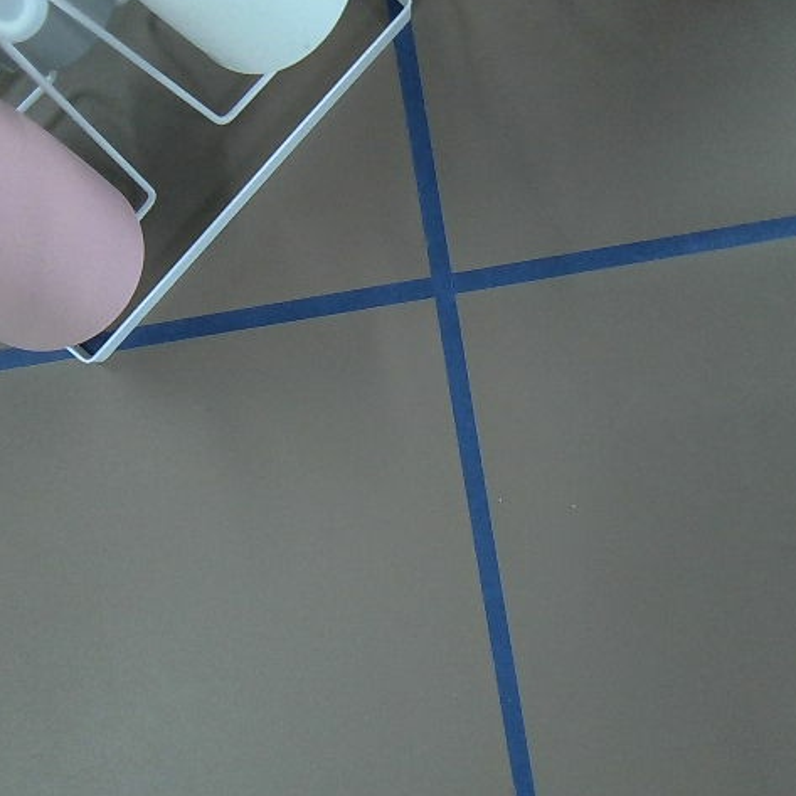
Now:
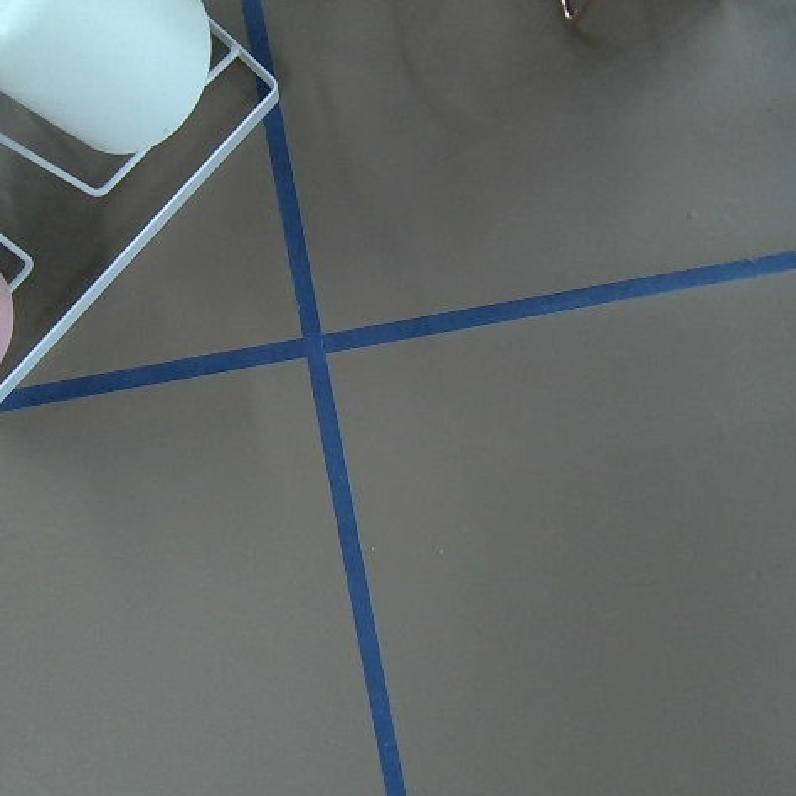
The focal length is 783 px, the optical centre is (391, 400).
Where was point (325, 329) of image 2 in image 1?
[455, 267]
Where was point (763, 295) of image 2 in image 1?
out of view
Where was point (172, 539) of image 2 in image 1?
[294, 483]
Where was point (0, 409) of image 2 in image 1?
[123, 347]
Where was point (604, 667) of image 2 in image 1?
[744, 633]
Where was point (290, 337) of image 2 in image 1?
[418, 276]
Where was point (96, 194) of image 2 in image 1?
[220, 122]
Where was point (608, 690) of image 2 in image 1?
[746, 657]
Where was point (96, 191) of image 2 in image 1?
[221, 118]
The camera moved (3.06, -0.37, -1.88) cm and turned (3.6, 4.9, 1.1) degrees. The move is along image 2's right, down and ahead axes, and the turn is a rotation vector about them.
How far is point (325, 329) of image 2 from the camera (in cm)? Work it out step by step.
Same point in image 1: (455, 267)
Lens distortion: small
Without the rotation = (455, 267) rotated by (-3.6, -4.9, -1.1) degrees = (386, 317)
Parallax in x = 386 - 325 = 61 px
Pixels from centre = 386 - 391 = -5 px
Depth = (focal length * move right - pixels from centre * move ahead) / parallax = (783 * 3.06 - (-5) * (-1.88)) / 61 = (2395.98 - 9.4) / 61 = 2386.58 / 61 = 39.1 cm
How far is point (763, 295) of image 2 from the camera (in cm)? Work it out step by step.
Same point in image 1: out of view, so can't triangulate
Depth ≈ 41.0 cm
